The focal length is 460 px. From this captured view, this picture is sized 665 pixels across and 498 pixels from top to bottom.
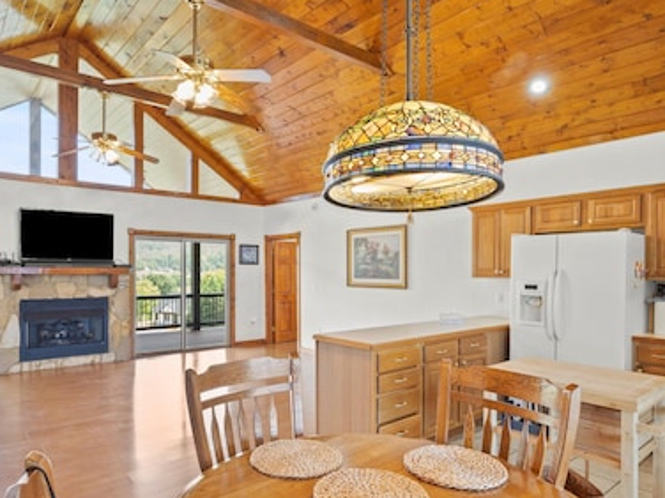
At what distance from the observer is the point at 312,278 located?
782cm

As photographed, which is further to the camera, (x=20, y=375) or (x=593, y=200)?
(x=20, y=375)

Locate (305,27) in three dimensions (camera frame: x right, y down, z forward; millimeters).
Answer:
(-238, -1767, 3816)

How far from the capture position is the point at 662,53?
3719 millimetres

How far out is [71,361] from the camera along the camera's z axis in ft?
20.8

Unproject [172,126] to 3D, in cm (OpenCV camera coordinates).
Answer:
(-260, -196, 740)

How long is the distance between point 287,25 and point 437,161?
299 cm

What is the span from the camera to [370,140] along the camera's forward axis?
1260mm

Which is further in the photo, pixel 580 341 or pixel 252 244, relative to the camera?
pixel 252 244

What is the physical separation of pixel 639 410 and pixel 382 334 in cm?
185

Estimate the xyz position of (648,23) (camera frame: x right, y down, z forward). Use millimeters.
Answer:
(2208, -1579, 3551)

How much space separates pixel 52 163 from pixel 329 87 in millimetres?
4188

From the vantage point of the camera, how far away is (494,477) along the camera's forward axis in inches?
55.3

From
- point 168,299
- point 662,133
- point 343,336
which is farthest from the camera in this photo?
point 168,299

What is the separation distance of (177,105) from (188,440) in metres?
2.92

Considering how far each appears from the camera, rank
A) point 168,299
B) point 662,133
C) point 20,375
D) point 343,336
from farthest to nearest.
point 168,299 → point 20,375 → point 662,133 → point 343,336

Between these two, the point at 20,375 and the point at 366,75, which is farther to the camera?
the point at 20,375

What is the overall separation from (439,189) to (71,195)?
6.46 m

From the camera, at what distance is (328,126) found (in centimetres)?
580

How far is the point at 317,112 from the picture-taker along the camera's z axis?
5619 mm

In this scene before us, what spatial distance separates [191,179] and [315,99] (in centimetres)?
322

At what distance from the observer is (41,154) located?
6.34 meters

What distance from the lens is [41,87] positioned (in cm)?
630
